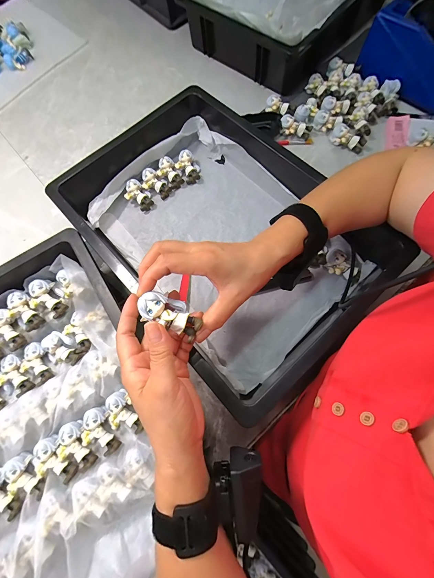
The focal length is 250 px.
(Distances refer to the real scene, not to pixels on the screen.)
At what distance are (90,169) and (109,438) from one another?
1.390 feet

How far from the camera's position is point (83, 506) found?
0.296m

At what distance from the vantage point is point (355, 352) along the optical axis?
0.810 ft

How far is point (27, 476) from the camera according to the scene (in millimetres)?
319

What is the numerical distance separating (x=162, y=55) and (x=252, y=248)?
1.897 feet

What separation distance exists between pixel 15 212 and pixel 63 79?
0.333 meters

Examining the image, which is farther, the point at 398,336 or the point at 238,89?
the point at 238,89

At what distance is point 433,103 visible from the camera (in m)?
0.430

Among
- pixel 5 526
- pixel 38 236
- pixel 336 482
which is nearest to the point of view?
pixel 336 482

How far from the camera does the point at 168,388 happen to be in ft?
0.648

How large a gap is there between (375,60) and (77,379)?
0.668m

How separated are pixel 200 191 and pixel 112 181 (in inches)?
5.95

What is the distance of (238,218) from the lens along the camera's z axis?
1.470 feet

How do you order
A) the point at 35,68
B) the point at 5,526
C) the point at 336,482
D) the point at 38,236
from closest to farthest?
the point at 336,482 → the point at 5,526 → the point at 38,236 → the point at 35,68

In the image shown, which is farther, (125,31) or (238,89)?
(125,31)

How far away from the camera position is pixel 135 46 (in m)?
0.573

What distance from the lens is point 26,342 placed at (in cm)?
36.5

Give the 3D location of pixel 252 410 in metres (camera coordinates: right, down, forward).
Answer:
(0.038, 0.128, 0.268)

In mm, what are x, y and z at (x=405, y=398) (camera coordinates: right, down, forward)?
(150, 87, 202)

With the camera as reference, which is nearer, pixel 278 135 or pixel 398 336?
pixel 398 336

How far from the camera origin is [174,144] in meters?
0.461

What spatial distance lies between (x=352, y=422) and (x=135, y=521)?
296 millimetres

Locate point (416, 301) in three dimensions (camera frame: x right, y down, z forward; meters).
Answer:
(0.164, 0.011, 0.210)
